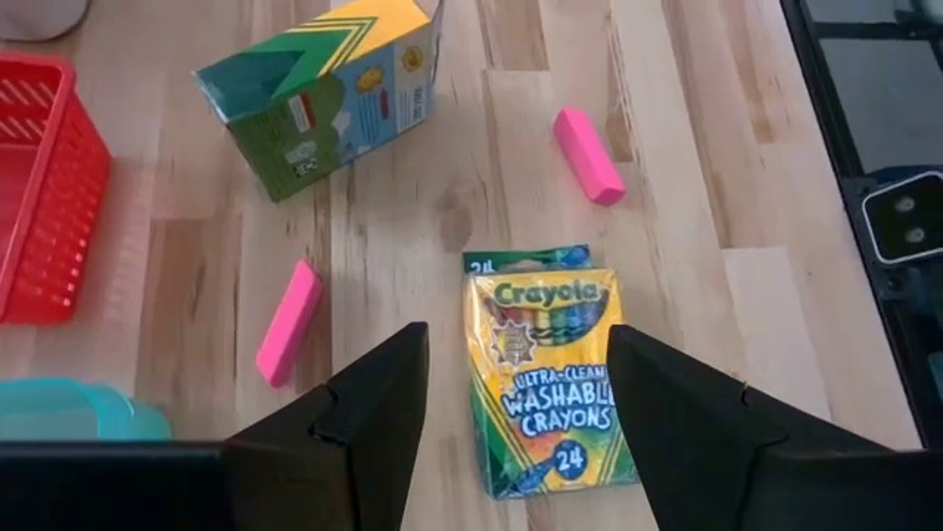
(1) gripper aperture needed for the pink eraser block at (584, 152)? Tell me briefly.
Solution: The pink eraser block at (584, 152) measures 0.021 m across.
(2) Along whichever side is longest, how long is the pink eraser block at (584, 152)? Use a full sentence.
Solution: Physically, the pink eraser block at (584, 152) is about 0.057 m in length.
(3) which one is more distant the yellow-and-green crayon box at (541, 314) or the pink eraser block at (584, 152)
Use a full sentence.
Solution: Given the yellow-and-green crayon box at (541, 314) and the pink eraser block at (584, 152), the farther one from the lens is the pink eraser block.
